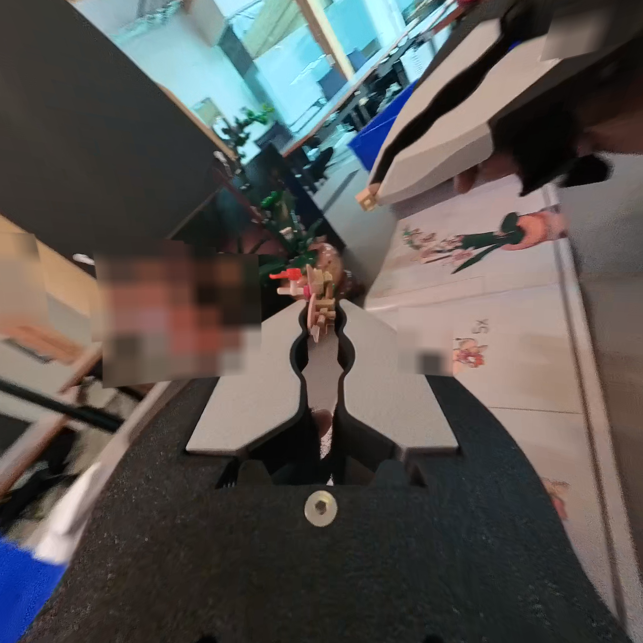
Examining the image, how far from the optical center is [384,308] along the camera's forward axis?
0.291 m

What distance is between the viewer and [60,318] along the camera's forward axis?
3.627 m

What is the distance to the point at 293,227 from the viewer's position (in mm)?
330

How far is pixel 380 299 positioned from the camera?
0.979 feet

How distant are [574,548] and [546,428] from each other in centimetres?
5.2

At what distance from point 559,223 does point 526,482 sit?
260mm

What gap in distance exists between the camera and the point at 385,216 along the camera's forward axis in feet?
1.481

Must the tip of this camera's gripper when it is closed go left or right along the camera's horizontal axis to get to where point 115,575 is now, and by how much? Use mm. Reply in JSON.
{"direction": "left", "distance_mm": 33}

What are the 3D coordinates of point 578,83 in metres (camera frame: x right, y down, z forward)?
(0.094, -0.087, 0.098)

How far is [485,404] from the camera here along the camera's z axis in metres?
0.172

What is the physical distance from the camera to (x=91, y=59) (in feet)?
1.248

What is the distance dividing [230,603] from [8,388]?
1.682m

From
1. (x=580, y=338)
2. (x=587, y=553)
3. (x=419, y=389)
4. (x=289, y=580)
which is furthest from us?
(x=580, y=338)

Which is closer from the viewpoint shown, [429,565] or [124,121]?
[429,565]

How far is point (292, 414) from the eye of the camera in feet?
0.235

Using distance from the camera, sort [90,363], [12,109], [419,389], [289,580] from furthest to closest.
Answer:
[90,363], [12,109], [419,389], [289,580]

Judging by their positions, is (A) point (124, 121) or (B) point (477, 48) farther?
(A) point (124, 121)

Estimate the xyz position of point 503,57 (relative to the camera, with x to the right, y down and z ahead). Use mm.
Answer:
(79, -115, 117)

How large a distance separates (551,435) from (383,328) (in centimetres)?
12.0

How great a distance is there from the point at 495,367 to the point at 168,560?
199 mm

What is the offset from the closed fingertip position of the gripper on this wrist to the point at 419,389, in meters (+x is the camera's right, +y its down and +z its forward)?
(0.028, 0.028, -0.066)

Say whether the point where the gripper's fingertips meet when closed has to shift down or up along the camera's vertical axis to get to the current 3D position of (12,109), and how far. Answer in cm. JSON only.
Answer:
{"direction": "up", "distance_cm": 25.7}

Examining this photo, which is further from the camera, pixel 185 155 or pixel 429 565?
pixel 185 155

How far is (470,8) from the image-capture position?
3.856ft

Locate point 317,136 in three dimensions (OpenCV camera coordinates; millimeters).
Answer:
(-30, -1588, 2311)

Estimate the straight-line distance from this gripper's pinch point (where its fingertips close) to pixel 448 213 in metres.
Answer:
0.285

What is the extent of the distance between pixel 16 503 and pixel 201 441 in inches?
79.45
